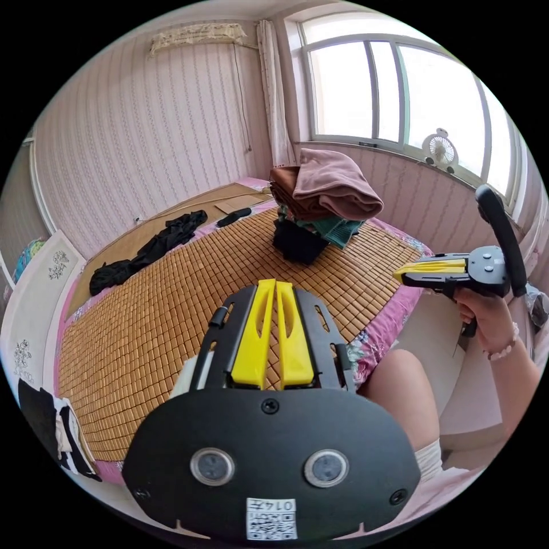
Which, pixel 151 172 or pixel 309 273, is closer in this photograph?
pixel 309 273

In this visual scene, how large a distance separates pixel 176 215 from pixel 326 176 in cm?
143.2

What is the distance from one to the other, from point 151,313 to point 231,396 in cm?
70.7

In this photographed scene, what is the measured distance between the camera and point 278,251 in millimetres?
693

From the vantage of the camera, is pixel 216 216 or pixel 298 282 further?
pixel 216 216

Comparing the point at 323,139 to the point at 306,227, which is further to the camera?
the point at 323,139

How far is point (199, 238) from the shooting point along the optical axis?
0.881 metres

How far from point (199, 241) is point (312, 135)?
69.84 inches

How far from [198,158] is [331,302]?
202.6 centimetres

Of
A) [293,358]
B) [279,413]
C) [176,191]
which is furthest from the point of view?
[176,191]

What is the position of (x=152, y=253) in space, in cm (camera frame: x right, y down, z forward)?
(-76.3, -16.1, 80.1)

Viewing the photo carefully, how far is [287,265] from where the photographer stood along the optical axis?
2.072ft

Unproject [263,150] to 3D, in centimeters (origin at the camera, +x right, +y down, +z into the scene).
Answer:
(-18.8, -172.3, 173.5)

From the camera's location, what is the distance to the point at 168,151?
116.0 centimetres

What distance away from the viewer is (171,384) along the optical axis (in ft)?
1.150

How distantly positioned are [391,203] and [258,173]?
1695 millimetres

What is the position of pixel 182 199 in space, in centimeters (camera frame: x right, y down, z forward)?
(-114.1, -95.2, 159.2)

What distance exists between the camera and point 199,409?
42 mm

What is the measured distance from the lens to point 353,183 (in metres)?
0.406

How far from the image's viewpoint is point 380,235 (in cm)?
72.6

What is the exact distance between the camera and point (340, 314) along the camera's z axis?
0.464 meters

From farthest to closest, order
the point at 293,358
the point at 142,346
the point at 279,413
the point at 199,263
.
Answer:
the point at 199,263
the point at 142,346
the point at 293,358
the point at 279,413

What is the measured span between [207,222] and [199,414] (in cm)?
116.7
